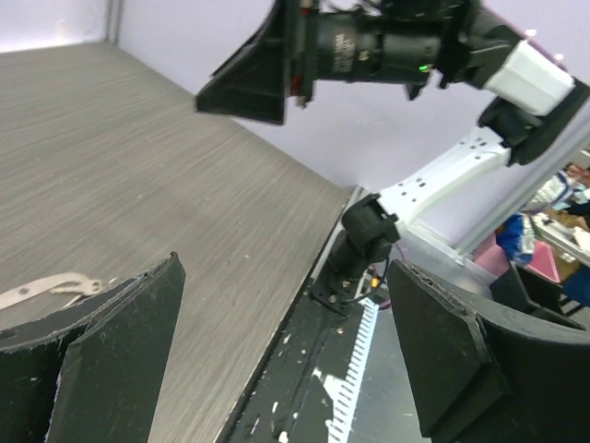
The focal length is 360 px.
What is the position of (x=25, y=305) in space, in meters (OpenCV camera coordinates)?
(-0.292, 0.088, 0.386)

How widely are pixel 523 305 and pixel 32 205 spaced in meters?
0.843

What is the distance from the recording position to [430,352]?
4.20 inches

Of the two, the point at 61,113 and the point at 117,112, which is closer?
the point at 61,113

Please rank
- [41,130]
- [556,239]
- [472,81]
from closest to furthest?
[472,81]
[41,130]
[556,239]

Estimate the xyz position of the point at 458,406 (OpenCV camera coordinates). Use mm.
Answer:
(41, 46, 90)

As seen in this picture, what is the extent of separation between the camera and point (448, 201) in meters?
0.831

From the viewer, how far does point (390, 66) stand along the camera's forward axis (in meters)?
0.308

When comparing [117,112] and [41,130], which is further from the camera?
[117,112]

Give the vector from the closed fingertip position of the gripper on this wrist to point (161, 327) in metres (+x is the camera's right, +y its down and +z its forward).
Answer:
(-0.042, 0.017, -0.027)

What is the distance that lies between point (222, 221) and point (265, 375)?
264mm

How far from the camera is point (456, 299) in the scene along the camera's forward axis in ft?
0.317

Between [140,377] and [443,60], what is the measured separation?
346 mm

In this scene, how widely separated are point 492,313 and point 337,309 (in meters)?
0.493

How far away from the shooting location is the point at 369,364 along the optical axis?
0.527 metres

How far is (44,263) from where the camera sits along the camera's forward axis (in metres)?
0.427

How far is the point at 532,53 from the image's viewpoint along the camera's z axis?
0.379 m

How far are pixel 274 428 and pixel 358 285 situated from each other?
285 mm

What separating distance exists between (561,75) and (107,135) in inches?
27.04

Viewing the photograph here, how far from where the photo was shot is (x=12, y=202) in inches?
18.28

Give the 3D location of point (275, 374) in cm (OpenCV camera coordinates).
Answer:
(-2.6, 18.9, 45.3)

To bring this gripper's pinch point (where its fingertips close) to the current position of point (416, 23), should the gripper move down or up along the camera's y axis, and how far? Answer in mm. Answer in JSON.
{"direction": "up", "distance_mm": 183}

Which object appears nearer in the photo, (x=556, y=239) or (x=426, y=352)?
(x=426, y=352)

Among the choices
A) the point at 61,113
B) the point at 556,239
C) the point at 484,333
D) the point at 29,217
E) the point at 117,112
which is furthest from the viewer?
the point at 556,239

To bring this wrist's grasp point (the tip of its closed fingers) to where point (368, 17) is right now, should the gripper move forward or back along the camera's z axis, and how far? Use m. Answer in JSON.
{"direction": "forward", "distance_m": 0.144}

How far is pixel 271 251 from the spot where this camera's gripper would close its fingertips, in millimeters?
458

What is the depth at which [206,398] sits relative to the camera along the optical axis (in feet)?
1.309
